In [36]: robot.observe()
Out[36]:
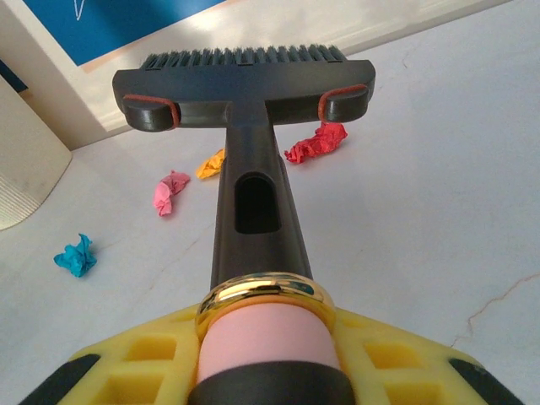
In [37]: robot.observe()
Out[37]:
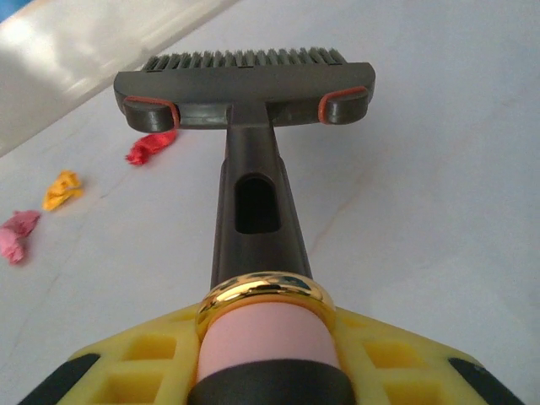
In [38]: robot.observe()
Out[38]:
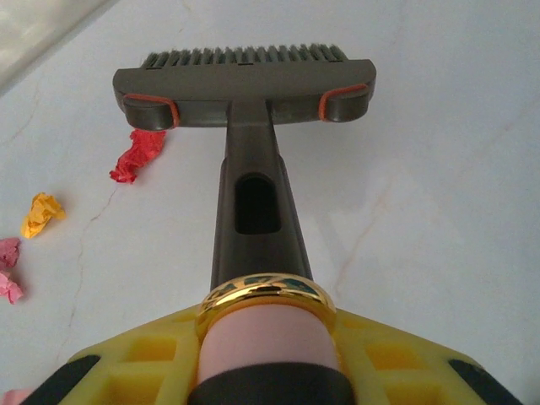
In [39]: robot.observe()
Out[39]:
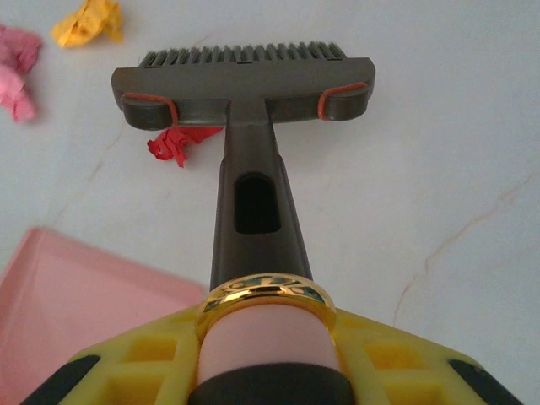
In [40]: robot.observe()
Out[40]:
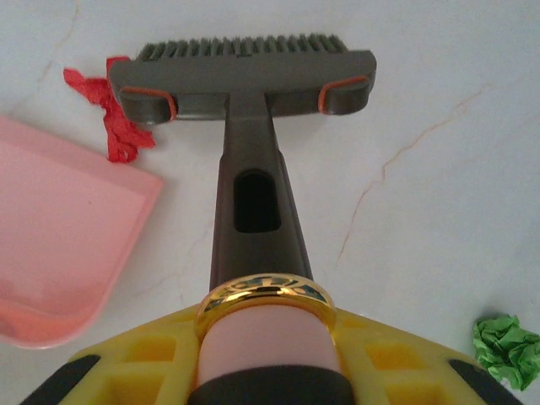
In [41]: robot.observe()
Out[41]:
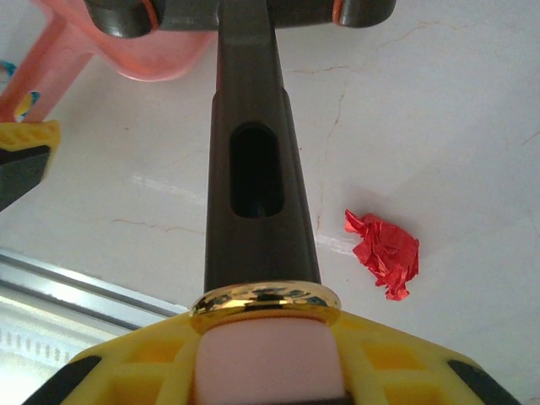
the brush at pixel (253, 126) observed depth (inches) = 3.3
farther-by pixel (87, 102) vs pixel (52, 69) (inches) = 1.7
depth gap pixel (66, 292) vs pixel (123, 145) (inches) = 2.3
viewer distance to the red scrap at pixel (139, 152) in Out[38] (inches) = 12.9
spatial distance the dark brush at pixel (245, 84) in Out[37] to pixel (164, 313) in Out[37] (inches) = 7.3
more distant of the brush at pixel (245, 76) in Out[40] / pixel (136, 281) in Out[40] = pixel (136, 281) in Out[40]
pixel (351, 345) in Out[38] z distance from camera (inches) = 2.7
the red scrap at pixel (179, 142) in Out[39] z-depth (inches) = 9.6
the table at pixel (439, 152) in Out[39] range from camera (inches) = 9.8
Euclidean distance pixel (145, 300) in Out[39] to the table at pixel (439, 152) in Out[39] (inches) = 9.8
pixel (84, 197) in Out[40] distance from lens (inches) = 9.7
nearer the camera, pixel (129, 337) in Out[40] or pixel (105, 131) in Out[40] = pixel (129, 337) in Out[40]
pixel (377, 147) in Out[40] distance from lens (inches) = 10.0
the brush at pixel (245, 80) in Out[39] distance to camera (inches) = 6.6
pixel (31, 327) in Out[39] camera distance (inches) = 10.0
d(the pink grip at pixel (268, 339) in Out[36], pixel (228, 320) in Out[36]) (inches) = 0.4
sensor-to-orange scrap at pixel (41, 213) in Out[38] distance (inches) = 13.1
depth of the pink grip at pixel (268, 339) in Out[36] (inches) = 2.2
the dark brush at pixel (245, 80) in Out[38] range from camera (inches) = 6.8
